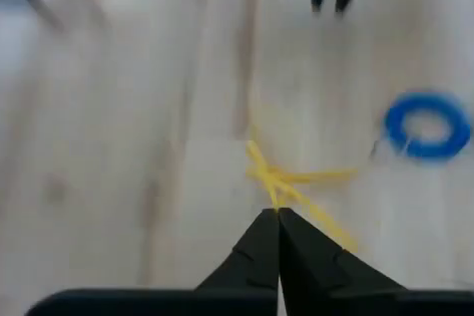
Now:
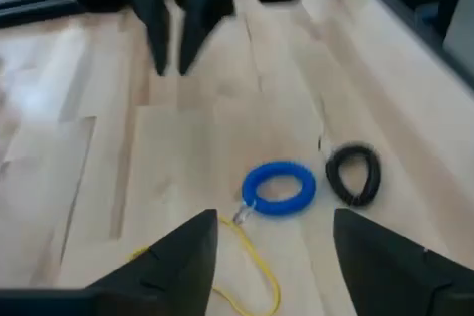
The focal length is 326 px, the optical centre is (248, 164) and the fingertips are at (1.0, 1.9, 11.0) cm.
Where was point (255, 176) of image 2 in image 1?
[403, 105]
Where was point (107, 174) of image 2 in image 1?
[225, 55]
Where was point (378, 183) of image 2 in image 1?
out of view
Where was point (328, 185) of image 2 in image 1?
out of view
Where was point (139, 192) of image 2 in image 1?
[263, 91]
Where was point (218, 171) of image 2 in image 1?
[355, 85]
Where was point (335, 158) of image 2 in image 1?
out of view
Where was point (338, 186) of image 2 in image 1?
out of view
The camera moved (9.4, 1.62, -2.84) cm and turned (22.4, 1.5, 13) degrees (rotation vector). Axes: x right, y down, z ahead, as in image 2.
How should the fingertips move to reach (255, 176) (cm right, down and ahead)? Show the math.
Match in image 1: (403, 105)
Lens distortion: small
Corrected for the turn = (403, 105) rotated by (-22.4, -1.5, -13) degrees = (388, 201)
Disparity in x = 388 − 255 = 133 px
Pixels from centre = 388 − 248 = 140 px
Depth = (focal length × move right − pixels from centre × move ahead) ÷ disparity = (326 × 9.4 − 140 × (-2.84)) ÷ 133 = (3064.4 − (-397.6)) ÷ 133 = 3462 ÷ 133 = 26.0 cm
Right of the camera = (x − centre x) × depth ÷ focal length = (255 − 248) × 26.0 ÷ 326 = 0.6 cm
Down from the camera = (y − centre y) × depth ÷ focal length = (176 − 164) × 26.0 ÷ 326 = 1.0 cm
Offset = (right, down, depth) − fingertips = (0.6, 1.0, 26.0) − (1.0, 1.9, 11.0) = (-0.4, -0.9, 15.0) cm
Between the fingers? no
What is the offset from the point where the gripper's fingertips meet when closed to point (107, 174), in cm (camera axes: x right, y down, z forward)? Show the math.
Match in image 1: (225, 55)
Lens distortion: small
Corrected for the turn = (225, 55) rotated by (-22.4, -1.5, -13) degrees = (209, 194)
Disparity in x = 209 − 107 = 102 px
Pixels from centre = 209 − 248 = -39 px
Depth = (focal length × move right − pixels from centre × move ahead) ÷ disparity = (326 × 9.4 − (-39) × (-2.84)) ÷ 102 = (3064.4 − 110.76) ÷ 102 = 2953.64 ÷ 102 = 29.0 cm
Right of the camera = (x − centre x) × depth ÷ focal length = (107 − 248) × 29.0 ÷ 326 = -12.5 cm
Down from the camera = (y − centre y) × depth ÷ focal length = (174 − 164) × 29.0 ÷ 326 = 0.9 cm
Offset = (right, down, depth) − fingertips = (-12.5, 0.9, 29.0) − (1.0, 1.9, 11.0) = (-13.5, -1.0, 18.0) cm
Between the fingers? no
